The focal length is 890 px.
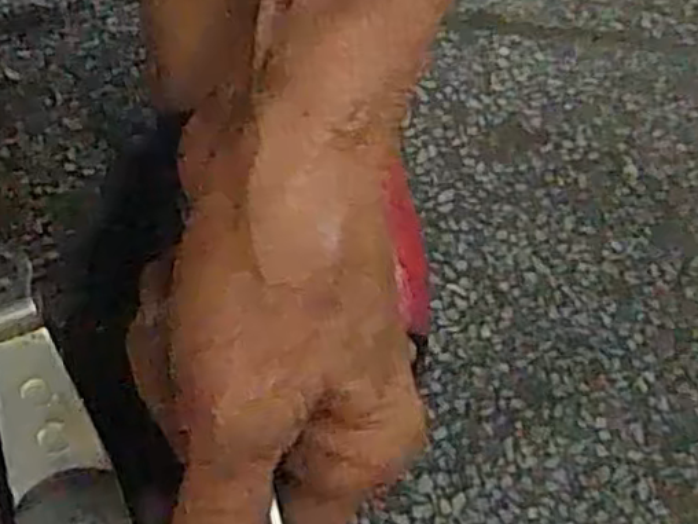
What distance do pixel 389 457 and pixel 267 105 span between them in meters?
0.086

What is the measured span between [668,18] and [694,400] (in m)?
0.210

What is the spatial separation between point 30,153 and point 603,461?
10.12 inches

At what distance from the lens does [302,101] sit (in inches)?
7.13

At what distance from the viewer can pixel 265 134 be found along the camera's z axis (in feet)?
0.593

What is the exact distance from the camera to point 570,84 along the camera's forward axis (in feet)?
1.347

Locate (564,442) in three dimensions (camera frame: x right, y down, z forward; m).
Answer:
(0.075, 0.063, 0.313)

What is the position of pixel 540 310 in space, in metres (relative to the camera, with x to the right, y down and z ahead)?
(0.073, 0.018, 0.344)

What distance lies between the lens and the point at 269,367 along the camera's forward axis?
18.2 centimetres

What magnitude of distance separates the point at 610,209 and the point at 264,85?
0.747 feet

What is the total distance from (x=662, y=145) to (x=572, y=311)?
10.2 cm

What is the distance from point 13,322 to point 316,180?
0.102 meters

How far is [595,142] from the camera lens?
1.291 feet

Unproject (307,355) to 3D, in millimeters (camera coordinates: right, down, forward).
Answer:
(-9, 19, 185)

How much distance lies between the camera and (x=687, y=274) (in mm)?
360

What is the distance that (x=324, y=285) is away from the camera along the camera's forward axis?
0.182 metres

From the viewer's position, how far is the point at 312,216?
0.180 meters

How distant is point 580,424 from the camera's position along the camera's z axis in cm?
31.8
